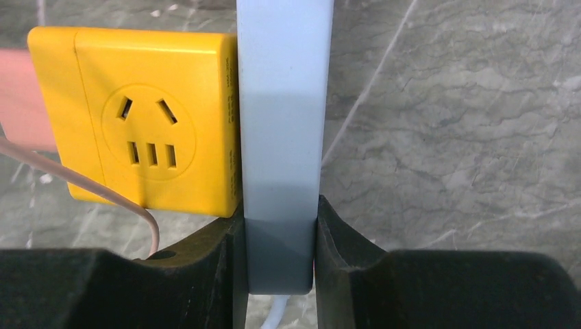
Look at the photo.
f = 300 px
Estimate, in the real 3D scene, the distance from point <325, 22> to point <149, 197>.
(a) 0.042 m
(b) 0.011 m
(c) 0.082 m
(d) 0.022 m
(c) 0.082 m
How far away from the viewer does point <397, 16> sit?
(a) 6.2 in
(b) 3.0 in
(a) 6.2 in
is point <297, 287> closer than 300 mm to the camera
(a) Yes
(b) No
(a) Yes
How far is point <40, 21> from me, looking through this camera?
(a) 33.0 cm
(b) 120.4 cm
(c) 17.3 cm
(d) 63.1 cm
(c) 17.3 cm
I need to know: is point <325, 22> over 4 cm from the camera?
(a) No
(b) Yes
(b) Yes
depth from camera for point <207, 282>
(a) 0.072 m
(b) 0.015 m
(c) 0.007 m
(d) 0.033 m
(a) 0.072 m
